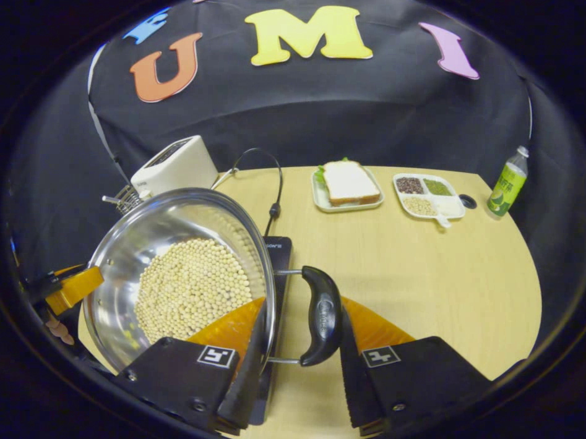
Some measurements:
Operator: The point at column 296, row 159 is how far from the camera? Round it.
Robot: About 66 centimetres.
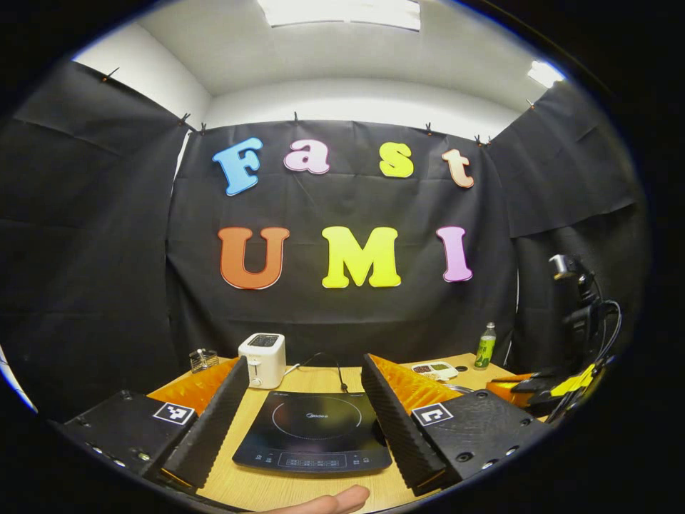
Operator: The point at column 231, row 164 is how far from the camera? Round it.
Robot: About 93 centimetres.
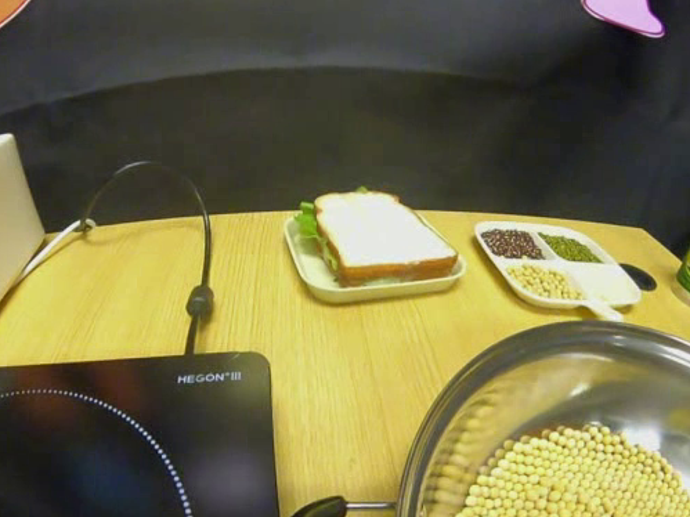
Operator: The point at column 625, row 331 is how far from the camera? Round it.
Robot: About 21 centimetres.
